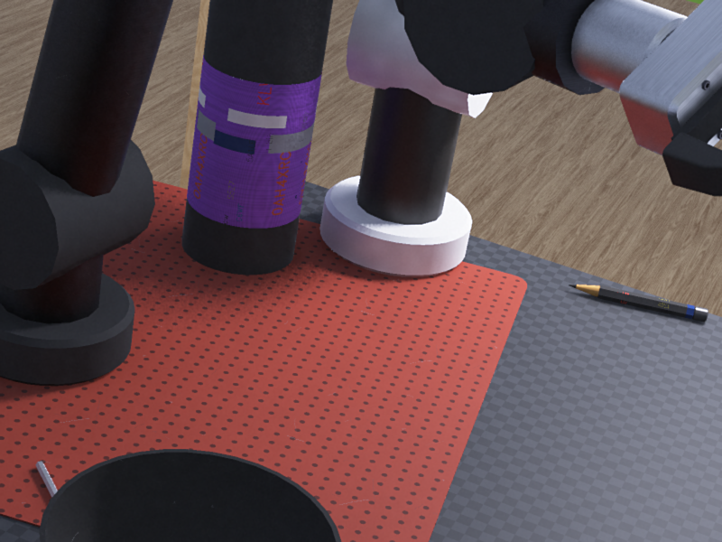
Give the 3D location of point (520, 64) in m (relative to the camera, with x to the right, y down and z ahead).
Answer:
(0.086, -0.111, 0.841)

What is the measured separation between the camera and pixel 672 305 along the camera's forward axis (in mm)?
1234

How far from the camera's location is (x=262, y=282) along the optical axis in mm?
1177

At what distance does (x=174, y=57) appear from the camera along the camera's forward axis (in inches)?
165.67

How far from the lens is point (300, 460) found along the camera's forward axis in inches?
38.58

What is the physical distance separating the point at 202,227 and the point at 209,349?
129 mm

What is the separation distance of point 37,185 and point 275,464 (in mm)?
225

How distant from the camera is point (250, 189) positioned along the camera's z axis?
114.9cm

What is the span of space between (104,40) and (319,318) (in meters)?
0.314

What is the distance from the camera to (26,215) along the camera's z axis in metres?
0.956

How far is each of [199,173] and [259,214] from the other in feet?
0.176

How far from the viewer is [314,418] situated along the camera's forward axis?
102.4 cm

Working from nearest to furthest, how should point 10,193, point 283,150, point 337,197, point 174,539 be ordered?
point 174,539
point 10,193
point 283,150
point 337,197

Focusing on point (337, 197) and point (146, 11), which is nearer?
point (146, 11)

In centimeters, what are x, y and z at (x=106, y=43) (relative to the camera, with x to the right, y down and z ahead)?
(-14.7, -13.2, 90.5)

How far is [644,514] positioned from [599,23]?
34.0 cm

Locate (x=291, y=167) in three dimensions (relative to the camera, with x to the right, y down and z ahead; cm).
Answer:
(-5.2, -7.6, 115.5)

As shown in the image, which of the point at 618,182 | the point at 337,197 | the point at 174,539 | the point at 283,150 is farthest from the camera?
the point at 618,182

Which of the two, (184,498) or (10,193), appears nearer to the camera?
(184,498)

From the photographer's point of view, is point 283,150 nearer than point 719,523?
No

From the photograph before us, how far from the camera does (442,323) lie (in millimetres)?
1165

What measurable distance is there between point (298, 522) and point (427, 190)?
0.424m

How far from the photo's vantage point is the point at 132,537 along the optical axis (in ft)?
2.805
